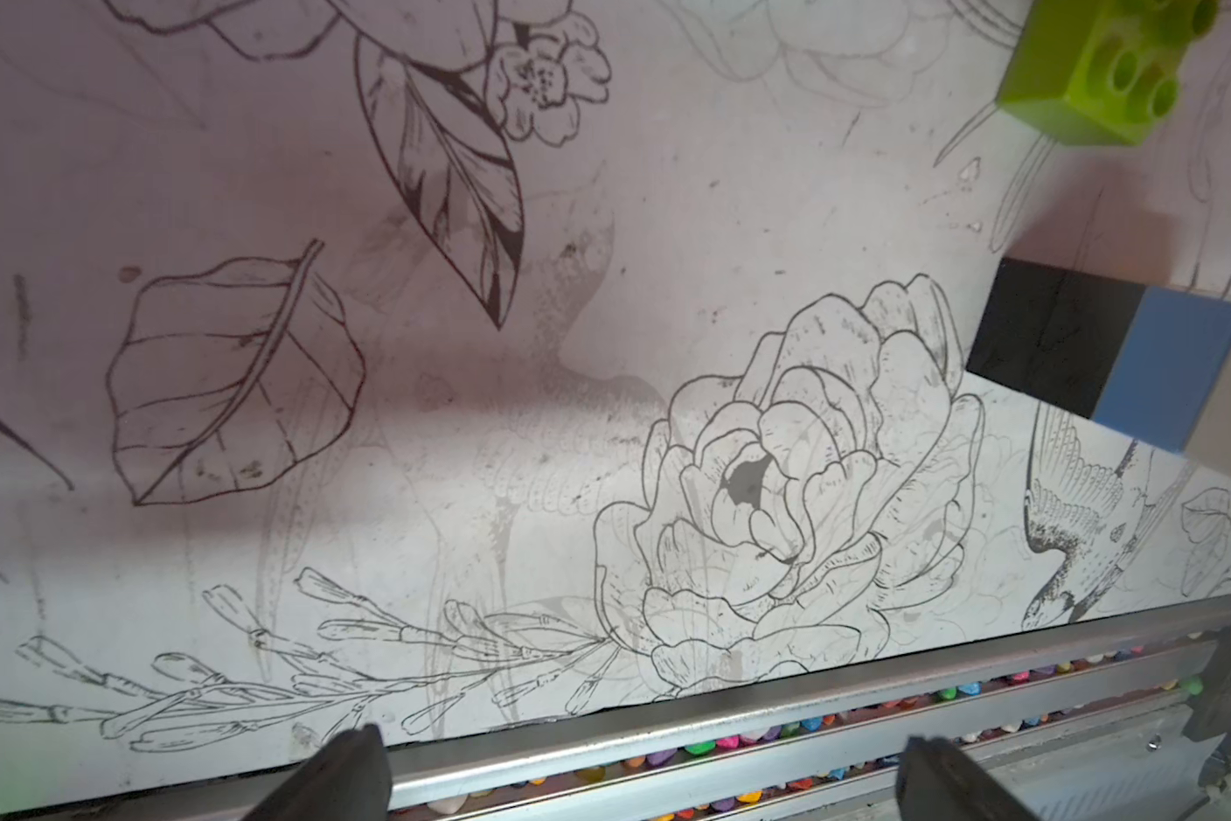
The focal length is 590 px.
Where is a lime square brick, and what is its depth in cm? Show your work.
Position in the image: (1116, 20)
Endpoints: (1032, 5), (1176, 74)
Size in the image = √((1176 − 1032)² + (74 − 5)²) = 160 px
Physical size ≈ 3.7 cm
Distance = focal length × physical size ÷ size in the image = 590 × 3.7 ÷ 160 = 13.6 cm
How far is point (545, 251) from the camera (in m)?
0.124
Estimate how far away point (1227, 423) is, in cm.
12.3
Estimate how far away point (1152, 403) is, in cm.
13.6
